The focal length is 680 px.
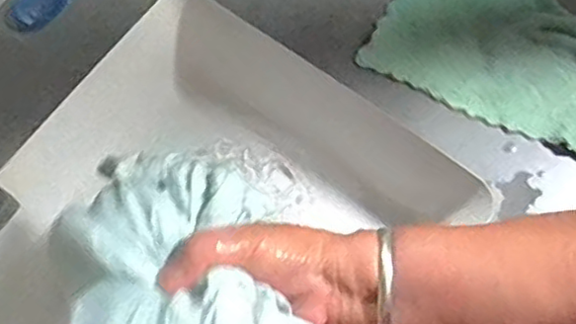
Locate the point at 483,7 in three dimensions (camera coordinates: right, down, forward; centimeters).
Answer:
(16.6, -13.2, 57.0)

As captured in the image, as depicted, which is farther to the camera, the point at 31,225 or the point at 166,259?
the point at 31,225

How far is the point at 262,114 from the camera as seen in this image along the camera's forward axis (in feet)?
2.097

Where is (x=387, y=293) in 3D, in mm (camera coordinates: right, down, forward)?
(63, 83, 430)

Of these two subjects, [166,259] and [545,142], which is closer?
[166,259]

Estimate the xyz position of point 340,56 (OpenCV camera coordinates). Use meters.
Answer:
(0.044, -0.089, 0.566)

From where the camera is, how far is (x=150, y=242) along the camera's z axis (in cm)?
41.4

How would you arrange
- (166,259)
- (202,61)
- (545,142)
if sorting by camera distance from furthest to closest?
1. (202,61)
2. (545,142)
3. (166,259)

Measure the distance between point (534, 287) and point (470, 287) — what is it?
1.43 inches

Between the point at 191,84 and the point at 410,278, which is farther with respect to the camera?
the point at 191,84

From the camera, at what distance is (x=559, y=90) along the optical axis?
1.800 feet

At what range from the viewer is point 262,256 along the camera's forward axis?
1.394 ft

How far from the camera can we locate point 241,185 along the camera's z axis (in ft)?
1.487

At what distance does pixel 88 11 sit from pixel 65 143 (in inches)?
4.56

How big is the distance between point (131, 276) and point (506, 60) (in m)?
0.349

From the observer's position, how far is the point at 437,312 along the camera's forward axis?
1.372 feet

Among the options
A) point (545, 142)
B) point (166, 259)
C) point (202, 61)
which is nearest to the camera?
point (166, 259)

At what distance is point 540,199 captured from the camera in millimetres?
530

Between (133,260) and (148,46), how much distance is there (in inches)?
10.03

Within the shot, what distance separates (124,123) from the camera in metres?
0.610

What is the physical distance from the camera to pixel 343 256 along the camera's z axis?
43.4 centimetres

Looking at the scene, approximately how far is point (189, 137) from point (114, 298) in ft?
0.873

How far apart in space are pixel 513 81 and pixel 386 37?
0.109 m
